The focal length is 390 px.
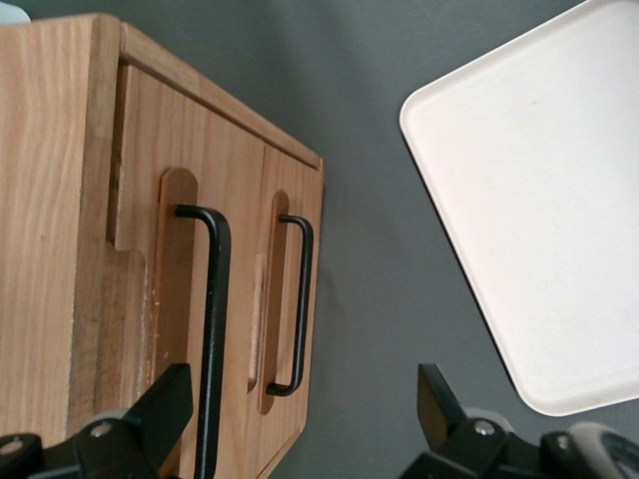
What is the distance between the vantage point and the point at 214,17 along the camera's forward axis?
534 mm

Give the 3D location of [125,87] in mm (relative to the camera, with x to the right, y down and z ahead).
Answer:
(-97, -74, 185)

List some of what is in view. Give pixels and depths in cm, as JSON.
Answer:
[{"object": "black bar handle", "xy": [218, 299], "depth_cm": 21.8}, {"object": "beige tray", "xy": [539, 199], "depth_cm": 41.1}]

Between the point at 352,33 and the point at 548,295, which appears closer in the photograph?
the point at 548,295

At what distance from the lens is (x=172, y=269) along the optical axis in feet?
0.720

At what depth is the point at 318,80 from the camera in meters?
0.489

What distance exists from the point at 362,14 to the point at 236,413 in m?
0.464

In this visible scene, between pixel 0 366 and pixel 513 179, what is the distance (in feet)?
1.475

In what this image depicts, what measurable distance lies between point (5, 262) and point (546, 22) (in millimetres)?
506

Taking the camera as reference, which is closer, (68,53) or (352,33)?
(68,53)

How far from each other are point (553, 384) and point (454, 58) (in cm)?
37.6

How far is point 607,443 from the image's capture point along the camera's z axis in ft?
0.299

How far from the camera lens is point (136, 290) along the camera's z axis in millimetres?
203

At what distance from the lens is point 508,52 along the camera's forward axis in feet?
1.371

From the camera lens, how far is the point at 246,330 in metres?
0.320

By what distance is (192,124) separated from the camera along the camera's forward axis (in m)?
0.233

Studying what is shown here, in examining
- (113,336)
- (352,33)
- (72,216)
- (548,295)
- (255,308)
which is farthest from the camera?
(352,33)

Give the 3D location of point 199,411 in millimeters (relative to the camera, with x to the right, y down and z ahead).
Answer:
(-71, 98, 218)
